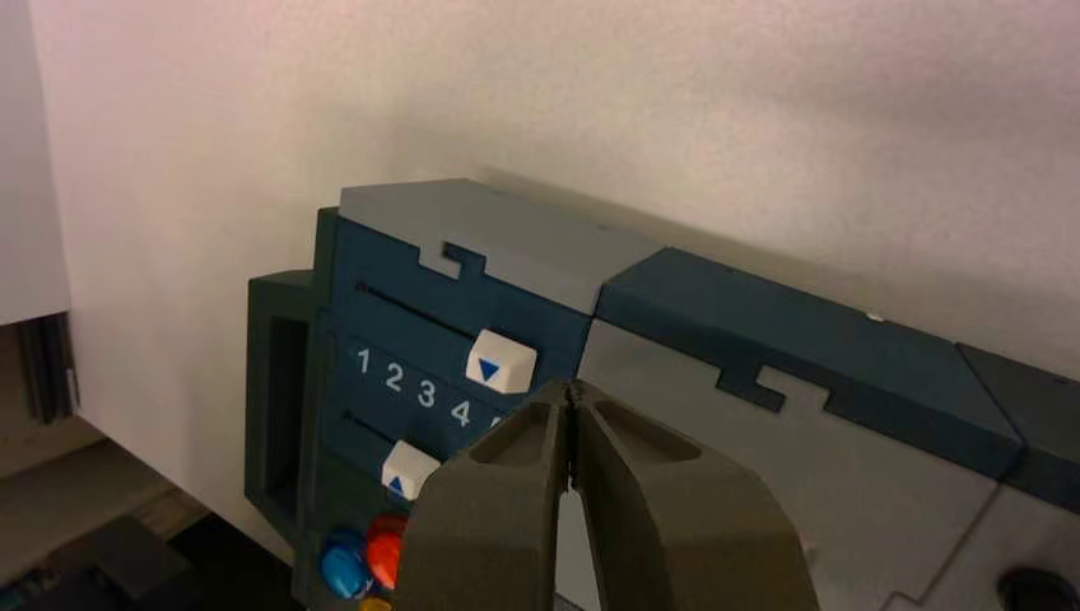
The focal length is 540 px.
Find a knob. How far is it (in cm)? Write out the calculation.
Location: (501, 363)
Endpoints: (469, 350), (532, 377)
Size in the image = √((532 − 469)² + (377 − 350)²) = 69 px
Actual size ≈ 2.0 cm
Depth = focal length × actual size ÷ size in the image = 540 × 2.0 ÷ 69 = 15.7 cm
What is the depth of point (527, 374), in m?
0.163
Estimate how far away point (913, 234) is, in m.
0.185
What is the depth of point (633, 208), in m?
0.229
